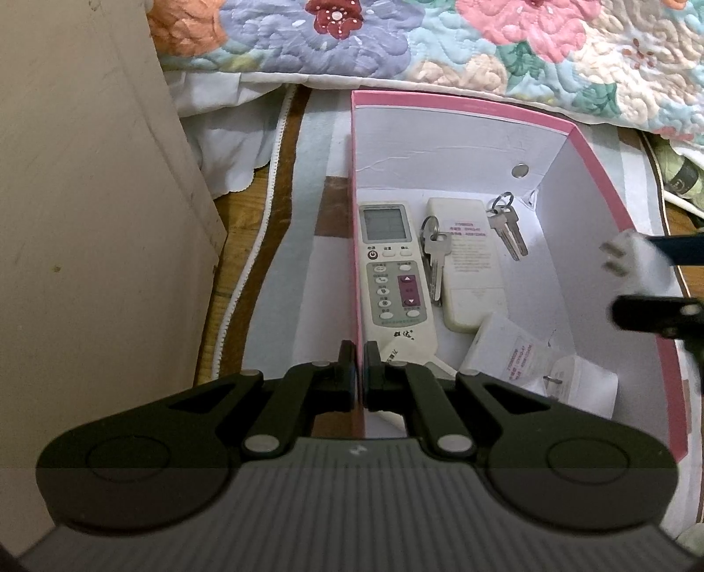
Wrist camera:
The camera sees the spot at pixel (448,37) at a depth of 22.8 centimeters.
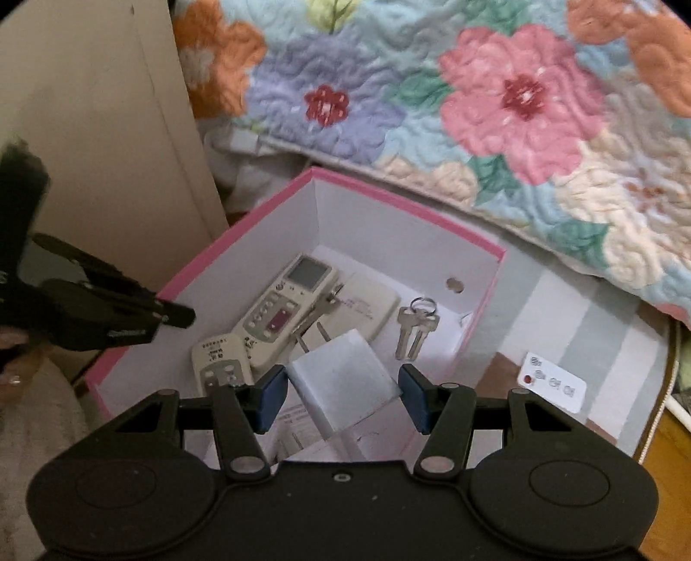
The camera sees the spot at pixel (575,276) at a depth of 28.7 centimeters.
